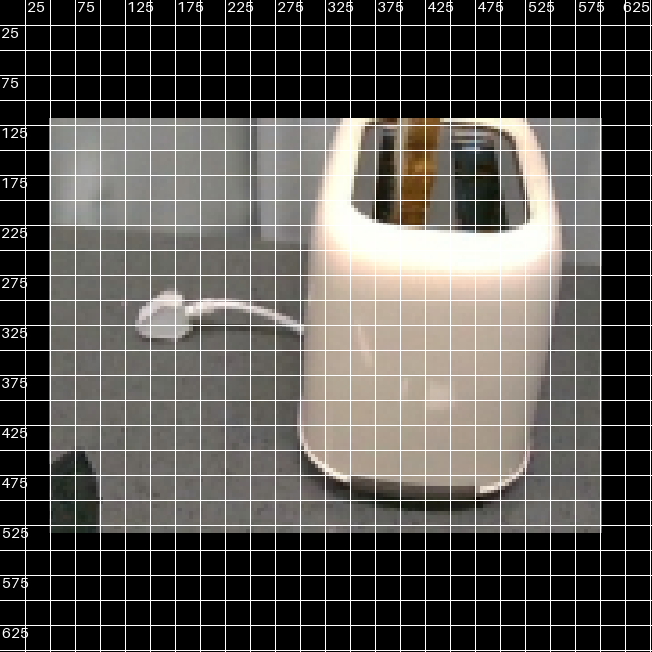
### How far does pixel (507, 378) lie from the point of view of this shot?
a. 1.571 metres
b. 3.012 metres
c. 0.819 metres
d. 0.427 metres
d. 0.427 metres

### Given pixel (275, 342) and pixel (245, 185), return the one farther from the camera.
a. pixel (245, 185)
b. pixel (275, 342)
a. pixel (245, 185)

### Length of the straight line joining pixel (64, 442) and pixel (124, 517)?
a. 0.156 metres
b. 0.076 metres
b. 0.076 metres

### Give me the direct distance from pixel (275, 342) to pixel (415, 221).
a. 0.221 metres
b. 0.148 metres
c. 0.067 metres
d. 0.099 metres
a. 0.221 metres

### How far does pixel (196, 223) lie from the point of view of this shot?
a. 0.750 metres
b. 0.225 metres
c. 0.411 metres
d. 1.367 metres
a. 0.750 metres

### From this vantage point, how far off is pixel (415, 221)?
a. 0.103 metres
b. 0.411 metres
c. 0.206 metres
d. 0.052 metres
b. 0.411 metres

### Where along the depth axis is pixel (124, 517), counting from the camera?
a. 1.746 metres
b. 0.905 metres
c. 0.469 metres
c. 0.469 metres

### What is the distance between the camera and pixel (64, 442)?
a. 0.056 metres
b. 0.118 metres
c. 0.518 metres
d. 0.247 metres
c. 0.518 metres

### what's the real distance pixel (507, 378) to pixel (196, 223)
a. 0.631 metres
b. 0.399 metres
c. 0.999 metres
b. 0.399 metres

